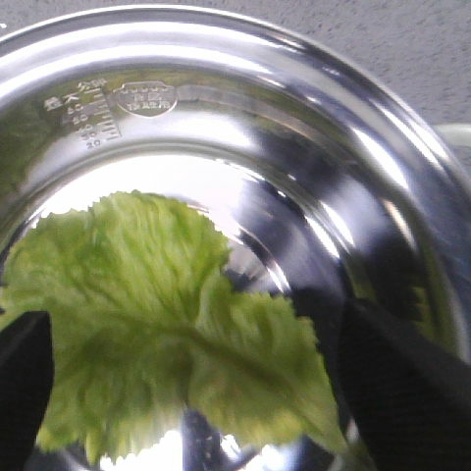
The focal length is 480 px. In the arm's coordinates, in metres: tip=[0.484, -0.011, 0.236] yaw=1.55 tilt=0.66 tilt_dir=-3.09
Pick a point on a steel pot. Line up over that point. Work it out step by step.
Steel pot: pixel (283, 109)
Where the gripper would land: (198, 344)
Gap right in the image ~ 0.035 m
Gap up in the image ~ 0.093 m
Image right, in the arm's axes = (cos(yaw), sin(yaw)) = (cos(1.55), sin(1.55)) = (0.021, 1.000)
Image up, in the arm's axes = (-sin(yaw), cos(yaw)) = (-1.000, 0.021)
Move = gap right * image right + gap up * image up = 0.035 * (0.021, 1.000) + 0.093 * (-1.000, 0.021) = (-0.092, 0.037) m
Goal = tip + move = (0.484, -0.011) + (-0.092, 0.037) = (0.392, 0.026) m
Distance to move = sqrt((-0.092)**2 + 0.037**2) = 0.099 m
Already lined up (within 0.02 m)? 0.099 >= 0.02, so no
